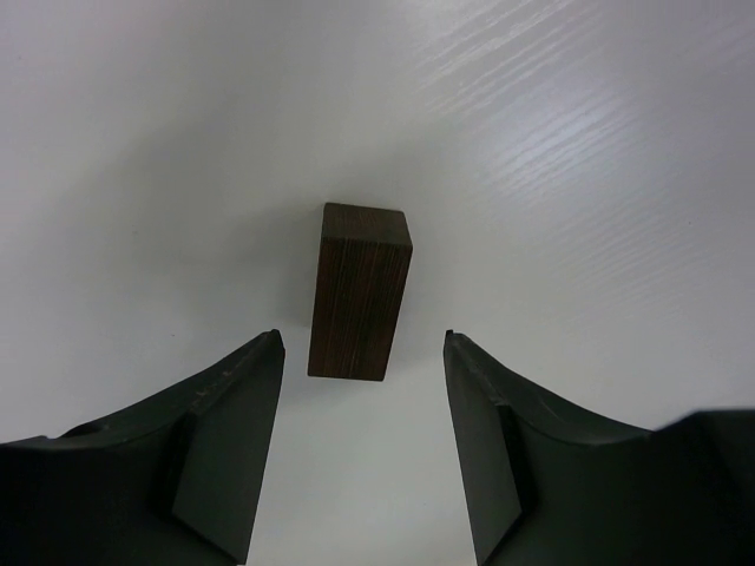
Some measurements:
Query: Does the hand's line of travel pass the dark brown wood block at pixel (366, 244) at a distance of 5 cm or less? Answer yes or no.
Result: Yes
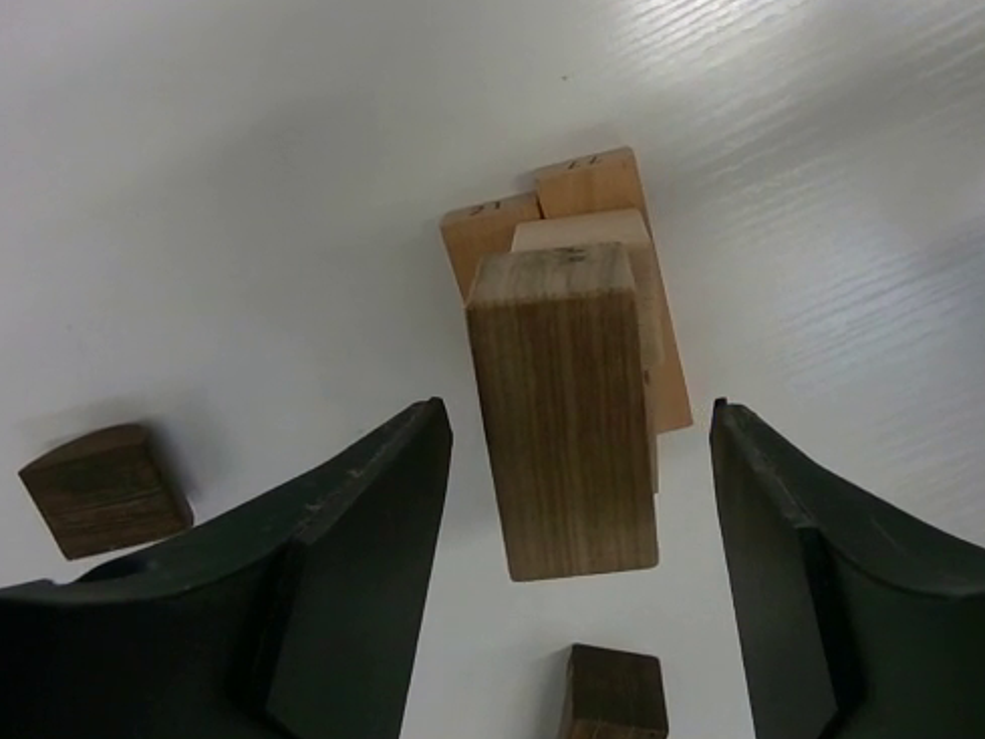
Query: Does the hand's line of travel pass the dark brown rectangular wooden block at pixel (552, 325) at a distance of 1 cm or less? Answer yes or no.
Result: No
